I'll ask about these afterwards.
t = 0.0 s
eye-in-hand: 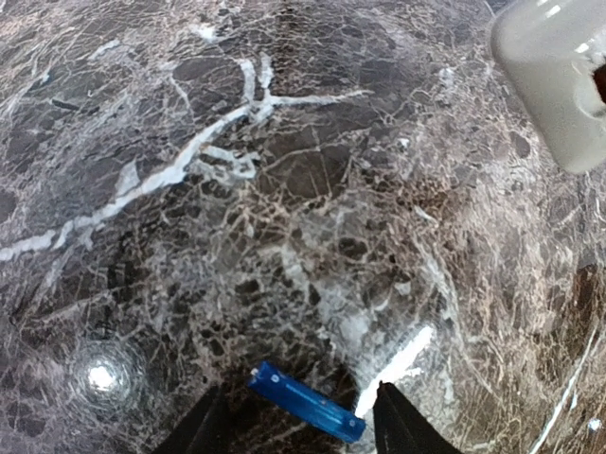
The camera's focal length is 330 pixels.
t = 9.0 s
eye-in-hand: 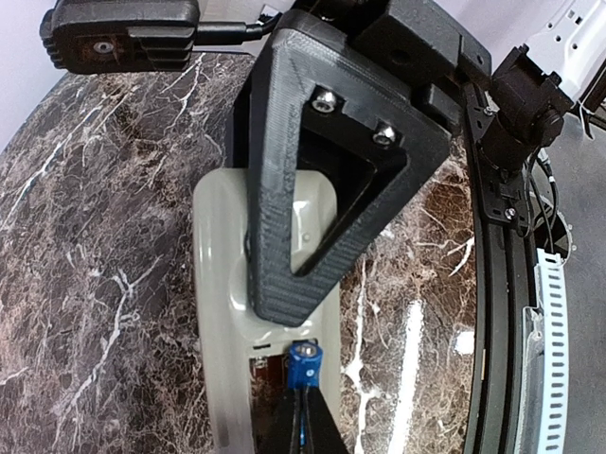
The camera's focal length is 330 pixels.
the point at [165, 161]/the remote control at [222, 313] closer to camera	remote control at [222, 313]
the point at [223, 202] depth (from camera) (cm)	9.6
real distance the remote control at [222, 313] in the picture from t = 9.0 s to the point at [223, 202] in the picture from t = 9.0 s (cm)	3.3
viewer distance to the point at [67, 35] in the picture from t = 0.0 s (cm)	11.1
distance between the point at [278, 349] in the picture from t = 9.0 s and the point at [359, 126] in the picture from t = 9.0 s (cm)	7.1
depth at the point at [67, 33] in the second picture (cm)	7.0
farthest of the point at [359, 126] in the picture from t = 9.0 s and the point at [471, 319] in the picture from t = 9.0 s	point at [471, 319] in the picture from t = 9.0 s
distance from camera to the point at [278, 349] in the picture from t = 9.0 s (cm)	9.7
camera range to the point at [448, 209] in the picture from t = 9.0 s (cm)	32.7
